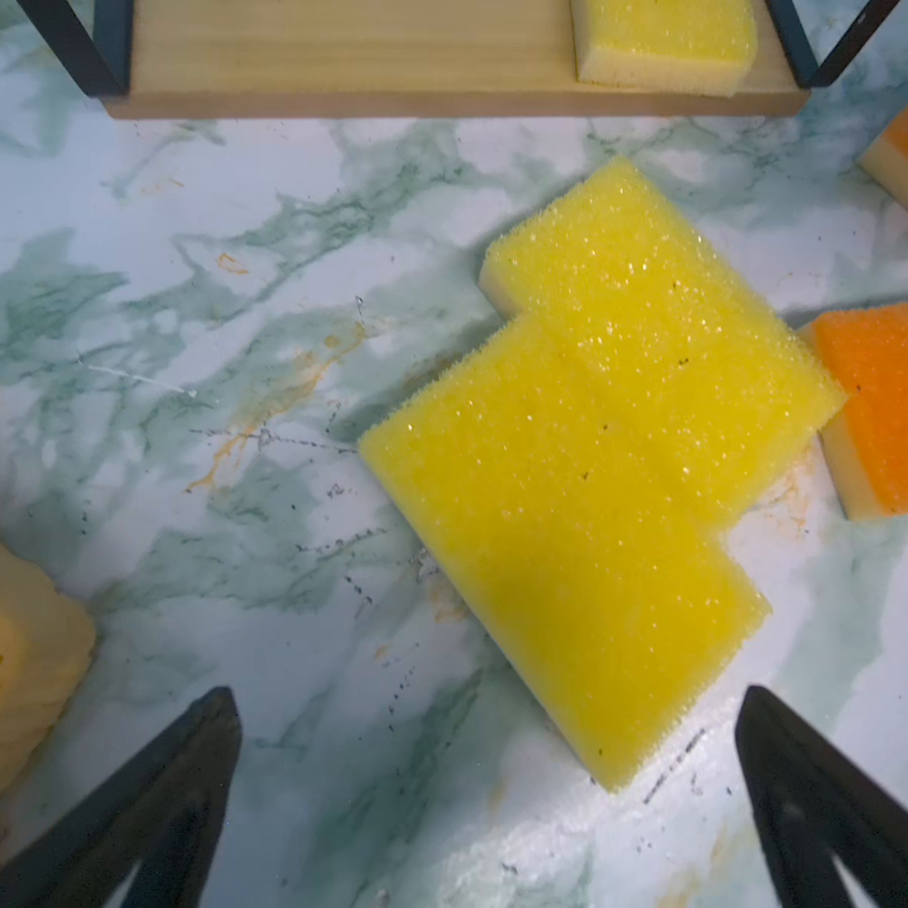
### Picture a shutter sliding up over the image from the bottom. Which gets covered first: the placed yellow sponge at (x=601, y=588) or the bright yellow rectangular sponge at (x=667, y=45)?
the placed yellow sponge

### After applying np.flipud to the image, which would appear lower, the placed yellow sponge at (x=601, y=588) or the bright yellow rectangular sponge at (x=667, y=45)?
the bright yellow rectangular sponge

